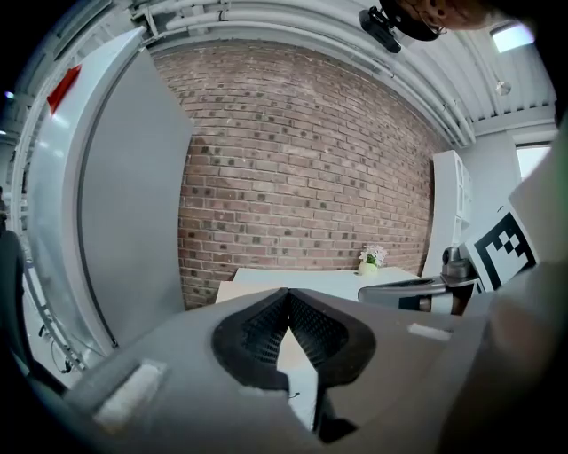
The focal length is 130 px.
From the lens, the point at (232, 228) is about 679 millimeters away.
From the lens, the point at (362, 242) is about 844 millimeters away.
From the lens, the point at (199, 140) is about 592 millimeters away.
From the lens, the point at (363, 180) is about 800 millimeters away.
